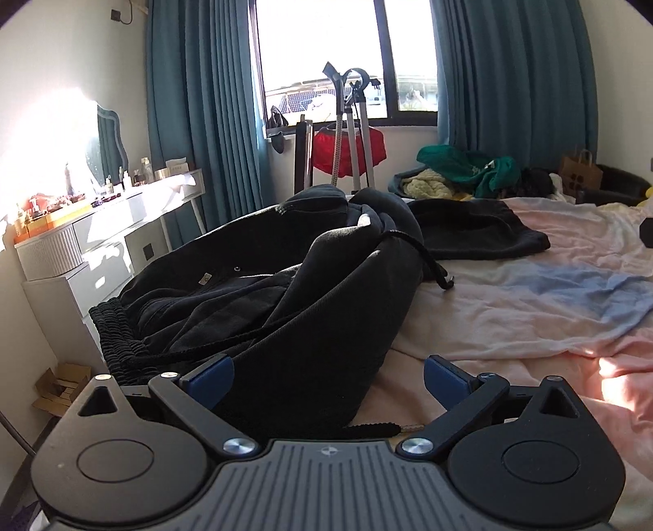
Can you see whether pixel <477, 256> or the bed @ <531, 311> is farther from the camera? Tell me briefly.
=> Pixel <477, 256> is more distant.
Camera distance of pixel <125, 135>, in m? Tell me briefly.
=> About 1.43 m from the camera.
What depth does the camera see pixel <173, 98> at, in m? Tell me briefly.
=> I'd say 1.55 m.
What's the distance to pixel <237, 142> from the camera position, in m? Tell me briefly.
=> Roughly 1.72 m from the viewpoint.
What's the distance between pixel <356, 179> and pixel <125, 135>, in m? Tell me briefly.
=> ~1.49 m
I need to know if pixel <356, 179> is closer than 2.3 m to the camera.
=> Yep.
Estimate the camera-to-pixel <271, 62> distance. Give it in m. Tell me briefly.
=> It's 1.78 m away.
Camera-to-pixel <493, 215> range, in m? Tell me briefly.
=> It's about 0.57 m away.
